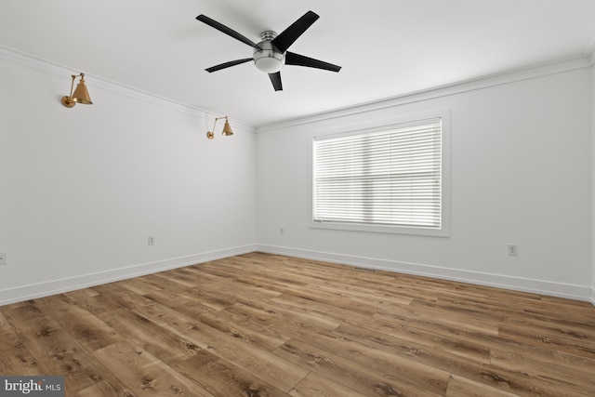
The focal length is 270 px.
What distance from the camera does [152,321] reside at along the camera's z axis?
2240 mm

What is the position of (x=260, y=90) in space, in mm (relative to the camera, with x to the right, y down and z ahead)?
(-477, -1401, 3559)

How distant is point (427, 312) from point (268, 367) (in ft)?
5.06

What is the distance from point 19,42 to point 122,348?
2.84 meters

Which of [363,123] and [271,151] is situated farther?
[271,151]

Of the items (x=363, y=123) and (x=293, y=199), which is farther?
(x=293, y=199)

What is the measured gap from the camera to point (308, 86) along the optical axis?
11.2ft

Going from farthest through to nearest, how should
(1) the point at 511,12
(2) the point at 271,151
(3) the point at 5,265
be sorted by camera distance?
(2) the point at 271,151 > (3) the point at 5,265 > (1) the point at 511,12

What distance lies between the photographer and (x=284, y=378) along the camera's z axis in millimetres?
1521

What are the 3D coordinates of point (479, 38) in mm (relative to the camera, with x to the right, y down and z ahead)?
(1588, -1397, 2393)

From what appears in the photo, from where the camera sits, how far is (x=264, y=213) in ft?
17.2

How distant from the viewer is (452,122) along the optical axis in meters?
3.43

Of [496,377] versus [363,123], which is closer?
[496,377]

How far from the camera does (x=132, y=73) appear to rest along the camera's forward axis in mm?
3098

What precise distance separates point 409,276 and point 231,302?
2301mm

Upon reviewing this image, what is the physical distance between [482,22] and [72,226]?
439 cm

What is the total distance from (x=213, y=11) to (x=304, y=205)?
10.4 feet

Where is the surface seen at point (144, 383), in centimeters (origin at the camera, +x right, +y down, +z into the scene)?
(-83, 100, 148)

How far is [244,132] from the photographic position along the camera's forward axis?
202 inches

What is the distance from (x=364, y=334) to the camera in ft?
6.68

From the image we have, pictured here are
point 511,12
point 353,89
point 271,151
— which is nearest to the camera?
point 511,12

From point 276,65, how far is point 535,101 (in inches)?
110

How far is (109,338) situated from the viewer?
1.95m
